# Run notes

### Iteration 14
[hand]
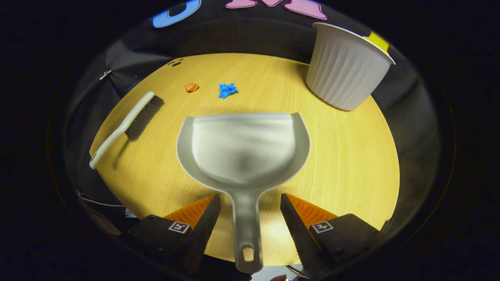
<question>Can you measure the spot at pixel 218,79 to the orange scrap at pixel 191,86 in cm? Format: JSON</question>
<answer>{"value_cm": 8.8}</answer>
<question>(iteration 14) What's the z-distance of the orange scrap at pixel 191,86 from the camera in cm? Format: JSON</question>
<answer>{"value_cm": 28.2}</answer>

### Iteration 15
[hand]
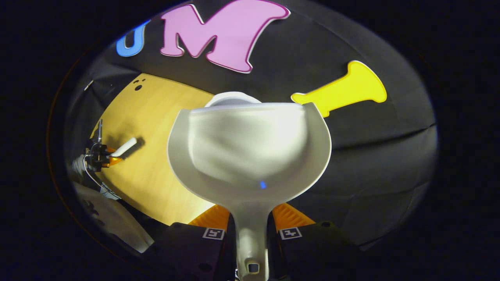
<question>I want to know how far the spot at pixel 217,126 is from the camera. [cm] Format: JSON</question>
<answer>{"value_cm": 17.4}</answer>
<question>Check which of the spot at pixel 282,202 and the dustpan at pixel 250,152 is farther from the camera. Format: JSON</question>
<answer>{"value": "dustpan at pixel 250,152"}</answer>
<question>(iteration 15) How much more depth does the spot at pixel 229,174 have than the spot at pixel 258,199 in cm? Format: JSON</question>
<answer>{"value_cm": 3.8}</answer>
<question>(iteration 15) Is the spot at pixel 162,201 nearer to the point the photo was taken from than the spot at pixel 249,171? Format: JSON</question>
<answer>{"value": false}</answer>
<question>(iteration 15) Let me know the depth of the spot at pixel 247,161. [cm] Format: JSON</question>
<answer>{"value_cm": 16.4}</answer>
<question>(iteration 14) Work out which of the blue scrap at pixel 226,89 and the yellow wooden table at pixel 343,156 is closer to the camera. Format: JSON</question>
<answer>{"value": "yellow wooden table"}</answer>
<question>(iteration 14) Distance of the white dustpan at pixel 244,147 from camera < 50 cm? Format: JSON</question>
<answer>{"value": true}</answer>
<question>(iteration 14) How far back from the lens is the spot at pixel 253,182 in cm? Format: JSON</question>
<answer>{"value_cm": 17.6}</answer>
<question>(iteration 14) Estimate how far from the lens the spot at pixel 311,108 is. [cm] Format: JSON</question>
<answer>{"value_cm": 25.9}</answer>
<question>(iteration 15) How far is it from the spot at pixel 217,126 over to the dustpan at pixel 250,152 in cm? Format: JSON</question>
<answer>{"value_cm": 6.3}</answer>
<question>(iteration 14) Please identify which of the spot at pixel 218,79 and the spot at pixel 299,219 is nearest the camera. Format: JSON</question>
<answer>{"value": "spot at pixel 299,219"}</answer>
